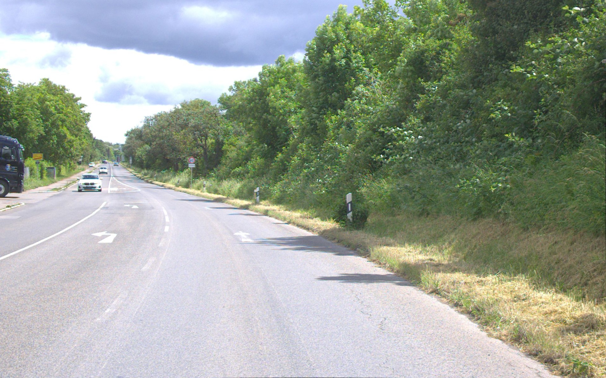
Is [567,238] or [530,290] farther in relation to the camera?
[567,238]

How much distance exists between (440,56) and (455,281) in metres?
20.4

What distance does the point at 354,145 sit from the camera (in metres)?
43.2

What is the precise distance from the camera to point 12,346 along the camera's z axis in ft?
30.5

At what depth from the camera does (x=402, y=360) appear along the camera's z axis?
8706mm

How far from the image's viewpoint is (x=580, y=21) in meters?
20.8

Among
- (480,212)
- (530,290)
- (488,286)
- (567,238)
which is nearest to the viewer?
(530,290)

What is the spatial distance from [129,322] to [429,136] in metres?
20.4

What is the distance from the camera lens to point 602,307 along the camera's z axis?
10255 millimetres

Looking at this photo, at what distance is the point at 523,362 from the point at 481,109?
642 inches

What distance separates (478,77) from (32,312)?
16.1m

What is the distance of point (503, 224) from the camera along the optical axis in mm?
18297

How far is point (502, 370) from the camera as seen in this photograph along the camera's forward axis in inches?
327

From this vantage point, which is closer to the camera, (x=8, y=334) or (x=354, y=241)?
(x=8, y=334)

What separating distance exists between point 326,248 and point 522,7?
22.6ft

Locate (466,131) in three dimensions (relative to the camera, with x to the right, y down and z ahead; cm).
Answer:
(398, -128, 2595)

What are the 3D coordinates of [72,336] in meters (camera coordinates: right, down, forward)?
(-2.09, 1.38, 9.90)

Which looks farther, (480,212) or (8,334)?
(480,212)

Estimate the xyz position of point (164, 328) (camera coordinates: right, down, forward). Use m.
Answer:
(-1.34, 1.40, 10.60)

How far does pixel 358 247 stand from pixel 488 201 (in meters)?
3.17

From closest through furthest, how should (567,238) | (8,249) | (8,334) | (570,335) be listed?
1. (570,335)
2. (8,334)
3. (567,238)
4. (8,249)

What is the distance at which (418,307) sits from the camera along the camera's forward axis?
39.5 feet

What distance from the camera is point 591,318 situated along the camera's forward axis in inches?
369
